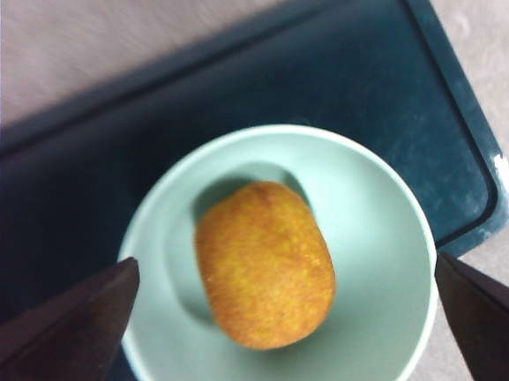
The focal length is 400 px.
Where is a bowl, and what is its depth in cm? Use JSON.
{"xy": [373, 334], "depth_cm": 18.4}
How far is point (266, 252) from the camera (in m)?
0.167
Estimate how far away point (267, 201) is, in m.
0.176
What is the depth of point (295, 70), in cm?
21.8
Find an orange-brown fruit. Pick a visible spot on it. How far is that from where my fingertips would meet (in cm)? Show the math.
Where the fingertips would meet: at (292, 266), depth ≈ 12.3 cm
Orange-brown fruit: at (267, 272), depth ≈ 16.6 cm
Forward = object depth - fingertip depth = 16.6 - 12.3 = 4.3 cm
Right of the fingertips ≈ -1.0 cm
Down from the fingertips ≈ 1.3 cm
Total distance = √(forward² + right² + down²) = √(4.3² + (-1.0)² + 1.3²) = 4.6 cm
